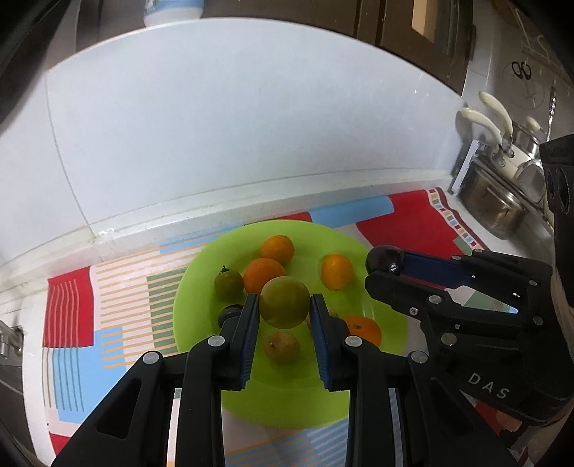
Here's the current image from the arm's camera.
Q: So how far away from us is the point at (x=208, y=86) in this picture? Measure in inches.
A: roughly 5.9 in
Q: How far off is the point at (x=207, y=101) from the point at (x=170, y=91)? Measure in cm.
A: roughly 3.7 cm
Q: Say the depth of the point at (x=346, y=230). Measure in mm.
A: roughly 288 mm
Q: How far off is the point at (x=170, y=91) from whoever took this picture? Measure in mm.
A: roughly 137 mm
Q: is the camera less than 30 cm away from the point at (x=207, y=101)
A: yes
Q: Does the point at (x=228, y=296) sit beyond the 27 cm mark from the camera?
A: no
